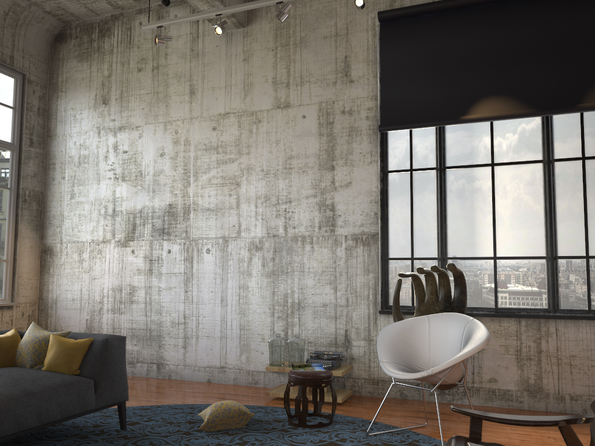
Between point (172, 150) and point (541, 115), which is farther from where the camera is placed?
point (172, 150)

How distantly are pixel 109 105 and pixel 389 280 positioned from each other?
15.8 feet

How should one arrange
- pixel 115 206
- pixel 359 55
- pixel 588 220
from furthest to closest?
pixel 115 206, pixel 359 55, pixel 588 220

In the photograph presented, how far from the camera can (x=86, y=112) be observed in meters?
7.71

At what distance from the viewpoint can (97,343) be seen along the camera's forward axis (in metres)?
4.28

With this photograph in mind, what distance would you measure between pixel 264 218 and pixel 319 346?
5.69ft

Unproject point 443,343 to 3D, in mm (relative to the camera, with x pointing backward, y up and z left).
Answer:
(-4516, -912, -1276)

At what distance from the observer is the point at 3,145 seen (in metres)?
7.30

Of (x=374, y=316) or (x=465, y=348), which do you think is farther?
(x=374, y=316)

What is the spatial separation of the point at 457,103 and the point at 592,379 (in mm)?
3205

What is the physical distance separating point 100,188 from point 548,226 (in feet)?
19.5

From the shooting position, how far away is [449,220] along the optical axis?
5830 millimetres

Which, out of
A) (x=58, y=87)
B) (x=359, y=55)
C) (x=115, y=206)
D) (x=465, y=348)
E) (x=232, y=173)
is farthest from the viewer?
(x=58, y=87)

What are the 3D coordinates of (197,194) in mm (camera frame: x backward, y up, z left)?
(-6910, 609, 1345)

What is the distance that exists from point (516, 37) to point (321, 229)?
9.90 feet

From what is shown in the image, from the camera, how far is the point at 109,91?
759 centimetres

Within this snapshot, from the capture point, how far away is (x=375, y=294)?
234 inches

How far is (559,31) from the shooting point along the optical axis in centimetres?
545

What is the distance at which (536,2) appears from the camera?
5.55m

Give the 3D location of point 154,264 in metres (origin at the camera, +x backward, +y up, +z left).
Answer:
(-7.06, -0.34, 1.96)

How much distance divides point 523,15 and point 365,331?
389 cm

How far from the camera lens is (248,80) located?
6771mm

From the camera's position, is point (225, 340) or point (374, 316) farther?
point (225, 340)
